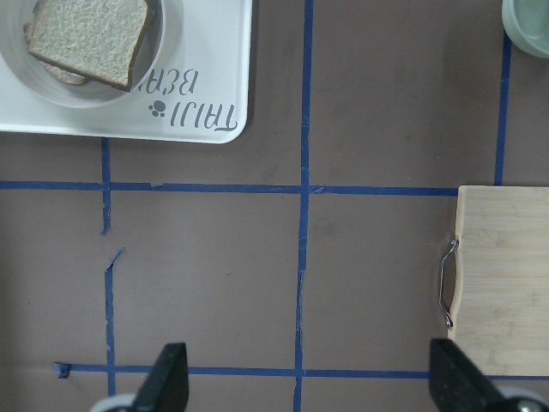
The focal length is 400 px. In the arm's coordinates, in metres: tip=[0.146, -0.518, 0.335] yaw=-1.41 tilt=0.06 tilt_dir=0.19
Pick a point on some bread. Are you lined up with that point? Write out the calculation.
Bread: pixel (90, 39)
Going straight down, the gripper lands at: (287, 239)
Error right in the picture ≈ -0.205 m
Error up in the picture ≈ 0.226 m
Picture right, in the arm's axes = (cos(yaw), sin(yaw)) = (cos(-1.41), sin(-1.41)) = (0.160, -0.987)
Picture up, in the arm's axes = (-sin(yaw), cos(yaw)) = (0.987, 0.160)
Move = error right × picture right + error up × picture up = -0.205 × (0.160, -0.987) + 0.226 × (0.987, 0.160) = (0.190, 0.238) m
Goal = tip + move = (0.146, -0.518) + (0.190, 0.238) = (0.336, -0.280) m
Length of the move = √(0.190² + 0.238²) = 0.305 m
Lined up (within 0.02 m)? 0.305 ≥ 0.02, so no
